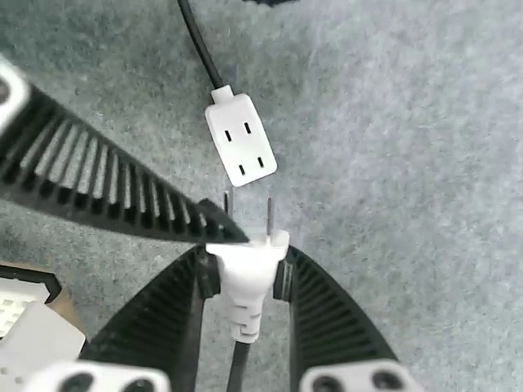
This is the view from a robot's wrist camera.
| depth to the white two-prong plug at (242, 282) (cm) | 11.4 |
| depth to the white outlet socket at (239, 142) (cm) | 21.4 |
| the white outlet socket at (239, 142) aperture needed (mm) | 30 |
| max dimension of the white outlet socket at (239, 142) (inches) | 2.2 |
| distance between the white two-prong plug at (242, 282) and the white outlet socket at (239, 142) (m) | 0.116 |
